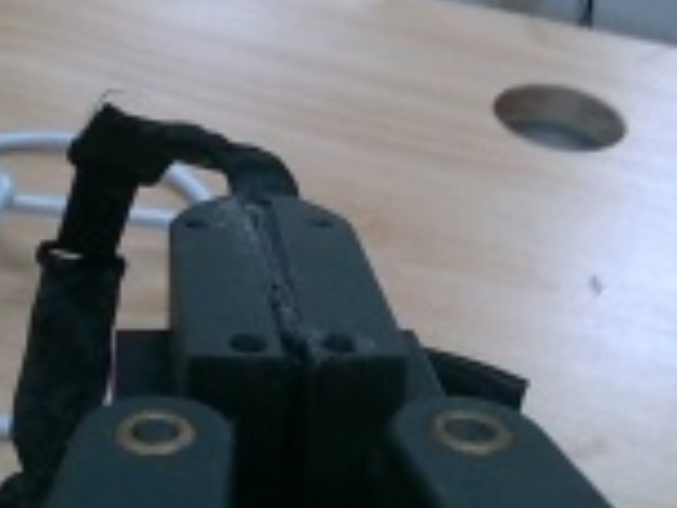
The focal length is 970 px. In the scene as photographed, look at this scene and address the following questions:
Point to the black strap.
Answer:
[73,300]

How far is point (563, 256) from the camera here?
0.324 m

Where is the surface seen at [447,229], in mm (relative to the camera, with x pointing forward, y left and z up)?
(328, -34, 8)

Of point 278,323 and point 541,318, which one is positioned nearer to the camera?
point 278,323

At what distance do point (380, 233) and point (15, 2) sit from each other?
218mm

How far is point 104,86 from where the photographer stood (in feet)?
1.224

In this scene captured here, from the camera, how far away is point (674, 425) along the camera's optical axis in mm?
274

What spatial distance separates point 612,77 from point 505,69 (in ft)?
0.144

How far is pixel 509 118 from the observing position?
1.275ft

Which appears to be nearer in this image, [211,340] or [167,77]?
[211,340]

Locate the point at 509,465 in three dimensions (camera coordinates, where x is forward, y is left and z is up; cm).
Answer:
(7.1, -1.2, -1.5)

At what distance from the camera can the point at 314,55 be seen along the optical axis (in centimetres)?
41.0

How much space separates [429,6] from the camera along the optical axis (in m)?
0.459

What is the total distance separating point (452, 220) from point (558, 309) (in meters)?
0.048

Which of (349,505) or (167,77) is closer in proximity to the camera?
(349,505)

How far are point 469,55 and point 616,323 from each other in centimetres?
16.3

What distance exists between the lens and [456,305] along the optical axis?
298 mm

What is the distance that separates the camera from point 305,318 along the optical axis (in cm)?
8.6
